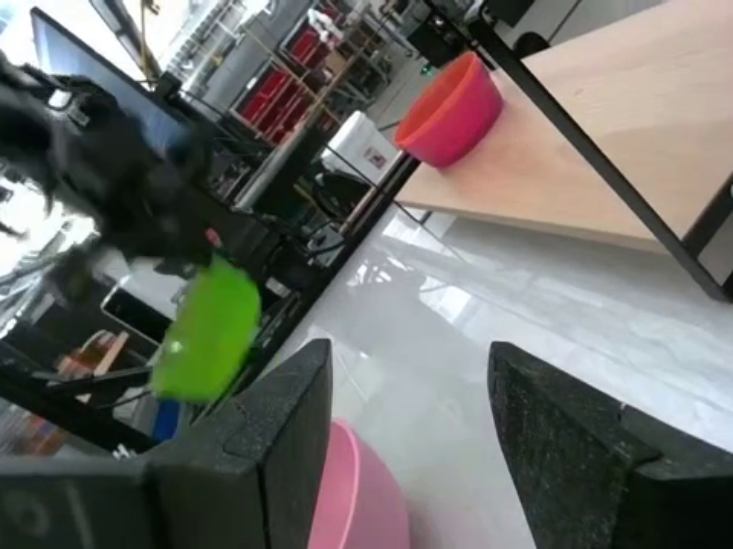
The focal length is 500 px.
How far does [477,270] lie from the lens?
45.6cm

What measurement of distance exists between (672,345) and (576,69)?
268 mm

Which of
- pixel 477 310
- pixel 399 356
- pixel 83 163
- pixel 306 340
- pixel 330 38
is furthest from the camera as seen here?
pixel 330 38

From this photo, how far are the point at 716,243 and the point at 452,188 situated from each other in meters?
0.265

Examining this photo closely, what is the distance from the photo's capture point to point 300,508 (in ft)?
0.257

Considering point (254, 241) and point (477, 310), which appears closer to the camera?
point (477, 310)

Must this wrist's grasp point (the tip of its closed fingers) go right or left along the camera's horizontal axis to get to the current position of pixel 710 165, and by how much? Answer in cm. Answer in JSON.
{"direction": "right", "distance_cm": 15.5}

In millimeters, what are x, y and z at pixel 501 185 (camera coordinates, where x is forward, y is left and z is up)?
(406, -111, 73)

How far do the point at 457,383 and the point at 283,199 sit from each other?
3.168 ft

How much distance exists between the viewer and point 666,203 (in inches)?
9.64

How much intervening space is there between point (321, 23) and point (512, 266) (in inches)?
168.93

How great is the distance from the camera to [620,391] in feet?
0.856

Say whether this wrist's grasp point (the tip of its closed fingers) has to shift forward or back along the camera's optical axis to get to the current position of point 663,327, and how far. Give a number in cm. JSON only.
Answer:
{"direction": "forward", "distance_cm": 15.5}

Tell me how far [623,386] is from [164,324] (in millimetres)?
1842

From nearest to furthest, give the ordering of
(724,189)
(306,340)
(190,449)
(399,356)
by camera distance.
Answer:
(190,449) → (724,189) → (399,356) → (306,340)

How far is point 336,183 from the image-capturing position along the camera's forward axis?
158.2cm

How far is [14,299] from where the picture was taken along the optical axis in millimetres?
3472

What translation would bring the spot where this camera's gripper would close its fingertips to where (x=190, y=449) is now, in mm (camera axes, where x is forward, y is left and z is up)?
(-47, 33, -3)

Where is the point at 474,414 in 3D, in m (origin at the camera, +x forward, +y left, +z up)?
(0.339, -0.074, -0.096)

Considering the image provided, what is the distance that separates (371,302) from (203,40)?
13.304ft

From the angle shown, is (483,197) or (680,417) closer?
(680,417)

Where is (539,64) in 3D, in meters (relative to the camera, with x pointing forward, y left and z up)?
(0.488, -0.171, 0.207)

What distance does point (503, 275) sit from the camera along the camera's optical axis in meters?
0.417

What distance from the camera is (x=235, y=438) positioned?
2.53 inches

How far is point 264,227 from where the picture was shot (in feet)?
2.408

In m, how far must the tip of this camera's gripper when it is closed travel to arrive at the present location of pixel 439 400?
0.285
